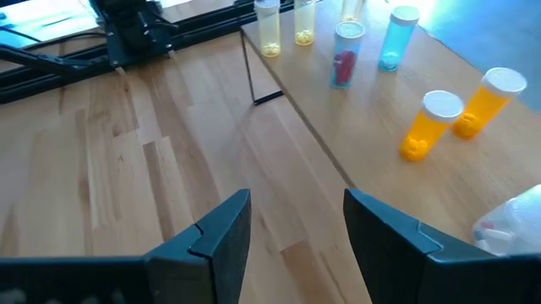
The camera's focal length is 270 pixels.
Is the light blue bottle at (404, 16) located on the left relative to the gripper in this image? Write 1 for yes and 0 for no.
0
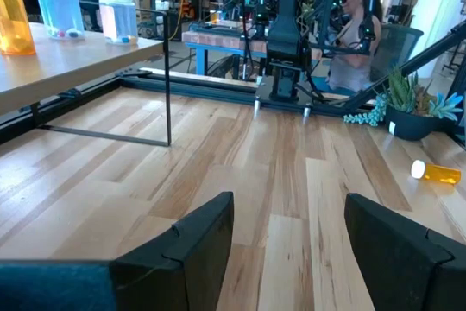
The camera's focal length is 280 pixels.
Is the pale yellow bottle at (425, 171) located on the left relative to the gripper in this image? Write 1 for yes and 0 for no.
0
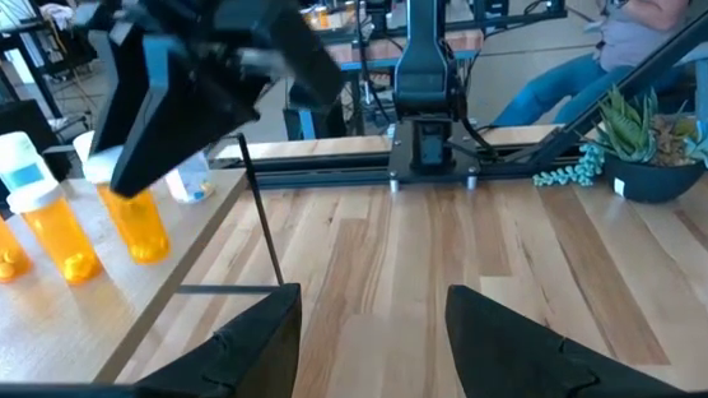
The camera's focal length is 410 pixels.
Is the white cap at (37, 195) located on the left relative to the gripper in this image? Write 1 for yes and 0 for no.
1
